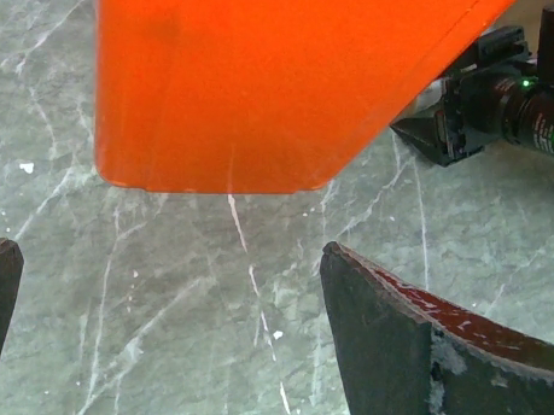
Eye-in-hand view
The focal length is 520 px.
(1) Between point (167, 397) and point (408, 127), which is nearer the lens?
Solution: point (167, 397)
(2) Which object has the greater depth, point (442, 238) or point (197, 278)?
Solution: point (442, 238)
(3) Estimate the camera's range to point (430, 104).
Solution: 23.1 in
(4) Checking: how far is point (327, 337) from my camera right now?
Solution: 18.0 in
